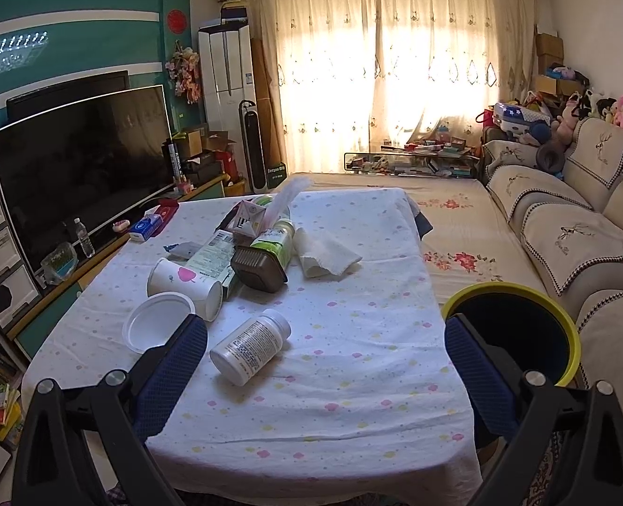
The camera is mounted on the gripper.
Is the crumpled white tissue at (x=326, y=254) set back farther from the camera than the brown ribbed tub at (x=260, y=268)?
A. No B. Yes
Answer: B. Yes
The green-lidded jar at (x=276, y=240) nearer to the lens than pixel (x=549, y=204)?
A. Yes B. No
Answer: A. Yes
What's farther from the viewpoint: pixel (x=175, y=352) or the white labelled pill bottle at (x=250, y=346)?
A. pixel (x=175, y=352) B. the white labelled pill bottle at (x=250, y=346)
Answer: B. the white labelled pill bottle at (x=250, y=346)
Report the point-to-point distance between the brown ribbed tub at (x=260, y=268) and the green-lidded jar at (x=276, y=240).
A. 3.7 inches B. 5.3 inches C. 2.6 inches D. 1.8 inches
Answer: C. 2.6 inches
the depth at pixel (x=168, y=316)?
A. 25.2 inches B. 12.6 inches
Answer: B. 12.6 inches
